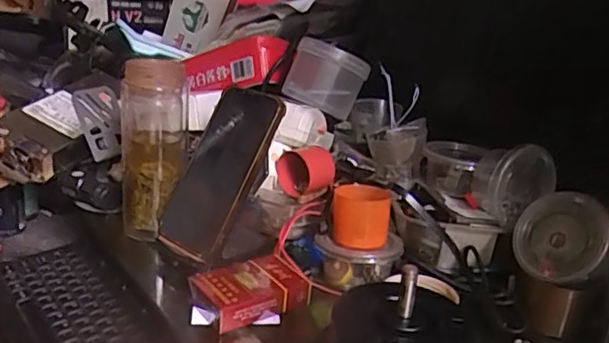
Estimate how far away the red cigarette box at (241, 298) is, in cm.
49.4
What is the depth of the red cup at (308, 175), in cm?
58.0
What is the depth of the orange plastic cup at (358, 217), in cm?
53.8
